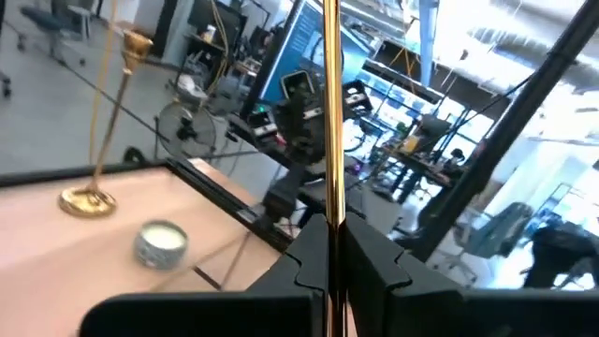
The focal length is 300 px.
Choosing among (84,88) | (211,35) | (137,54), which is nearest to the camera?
(137,54)

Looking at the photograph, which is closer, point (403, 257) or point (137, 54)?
point (403, 257)

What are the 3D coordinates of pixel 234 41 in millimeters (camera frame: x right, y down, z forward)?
(-1030, -1979, 4598)

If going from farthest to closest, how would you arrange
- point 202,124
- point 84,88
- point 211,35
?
point 211,35 → point 84,88 → point 202,124

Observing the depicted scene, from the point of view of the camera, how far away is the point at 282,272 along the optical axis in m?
0.065

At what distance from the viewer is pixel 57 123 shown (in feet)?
8.223

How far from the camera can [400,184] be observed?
376.4 centimetres

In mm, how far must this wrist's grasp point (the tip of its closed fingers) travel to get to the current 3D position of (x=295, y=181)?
708

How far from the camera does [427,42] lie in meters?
3.993

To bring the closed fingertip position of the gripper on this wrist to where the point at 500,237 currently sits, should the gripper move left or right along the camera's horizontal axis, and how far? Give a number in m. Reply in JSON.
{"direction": "right", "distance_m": 2.129}

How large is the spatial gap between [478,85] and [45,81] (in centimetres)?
508.5

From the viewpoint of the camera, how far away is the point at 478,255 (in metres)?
3.333

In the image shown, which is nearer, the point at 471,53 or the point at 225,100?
the point at 471,53

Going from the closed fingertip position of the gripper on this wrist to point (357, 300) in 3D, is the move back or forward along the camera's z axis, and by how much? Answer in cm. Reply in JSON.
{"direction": "back", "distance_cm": 2.9}

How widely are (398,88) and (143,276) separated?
4.252 metres

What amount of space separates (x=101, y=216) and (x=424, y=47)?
14.592ft

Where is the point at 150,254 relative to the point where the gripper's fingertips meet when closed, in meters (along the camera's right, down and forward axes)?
(-0.193, 0.080, 0.253)

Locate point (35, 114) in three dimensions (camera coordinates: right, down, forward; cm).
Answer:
(-217.5, -46.3, 244.1)

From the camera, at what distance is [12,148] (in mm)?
1979

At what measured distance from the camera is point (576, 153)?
3.667 metres

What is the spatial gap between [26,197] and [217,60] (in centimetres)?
454.7

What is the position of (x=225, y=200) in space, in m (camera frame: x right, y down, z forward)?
(-0.226, 0.086, 0.889)

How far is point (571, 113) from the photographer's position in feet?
12.000

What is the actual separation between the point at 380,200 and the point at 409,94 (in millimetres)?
3126

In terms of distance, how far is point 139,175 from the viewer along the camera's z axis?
2.660 ft

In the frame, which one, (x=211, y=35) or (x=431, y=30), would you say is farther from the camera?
(x=211, y=35)

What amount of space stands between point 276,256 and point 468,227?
11.296 feet
